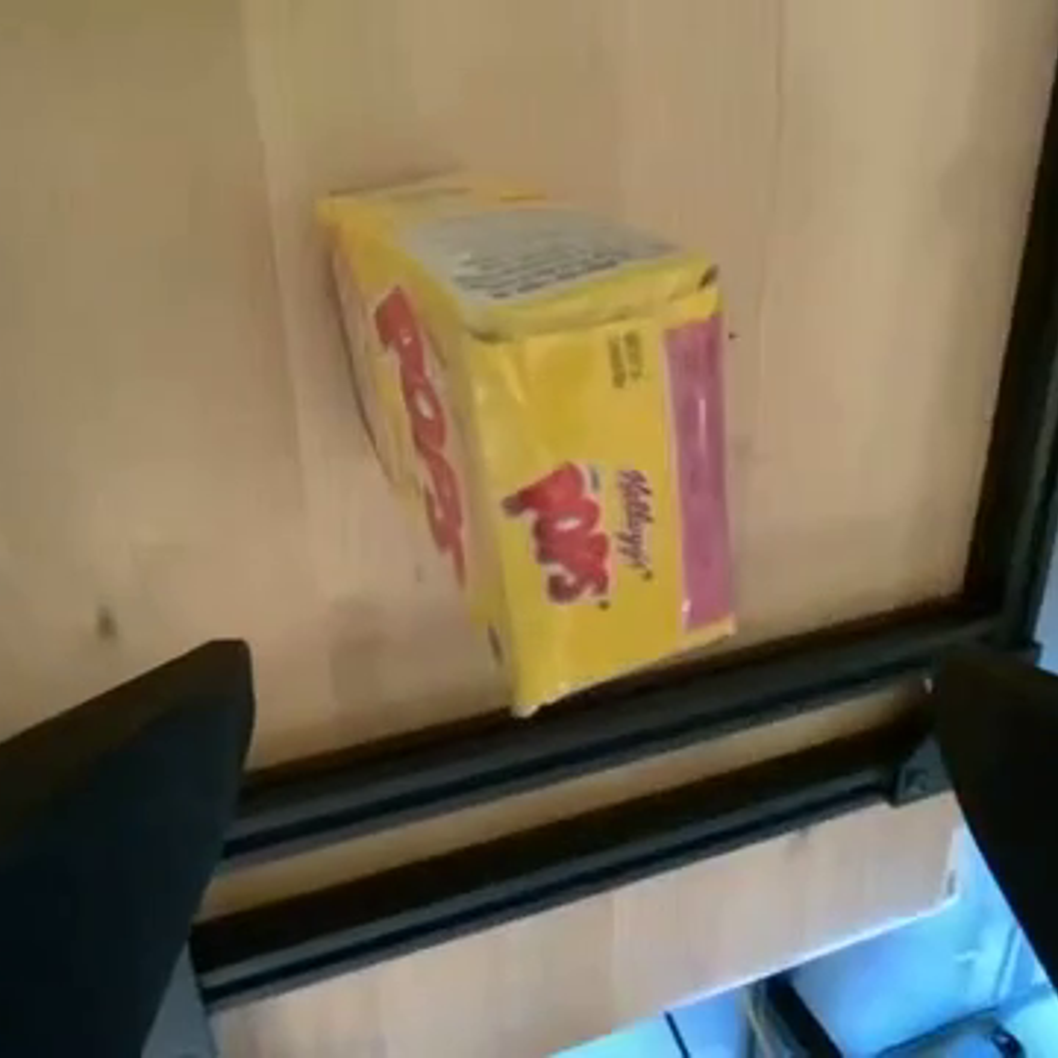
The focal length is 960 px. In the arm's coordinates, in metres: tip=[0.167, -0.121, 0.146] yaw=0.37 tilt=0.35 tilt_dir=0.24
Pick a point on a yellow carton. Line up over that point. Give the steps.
Yellow carton: at (533, 442)
Going straight down, the gripper lands at: (462, 511)
Offset right in the picture ≈ 0.007 m
Offset up in the picture ≈ 0.017 m
Picture right, in the arm's axes = (cos(yaw), sin(yaw)) = (cos(0.37), sin(0.37)) = (0.932, 0.362)
Picture up, in the arm's axes = (-sin(yaw), cos(yaw)) = (-0.362, 0.932)
Move = offset right * picture right + offset up * picture up = 0.007 * (0.932, 0.362) + 0.017 * (-0.362, 0.932) = (0.000, 0.018) m
Target = tip + move = (0.167, -0.121) + (0.000, 0.018) = (0.167, -0.103) m
Length of the move = sqrt(0.000^2 + 0.018^2) = 0.018 m
Lined up already (within 0.02 m)? 0.018 < 0.02, so yes
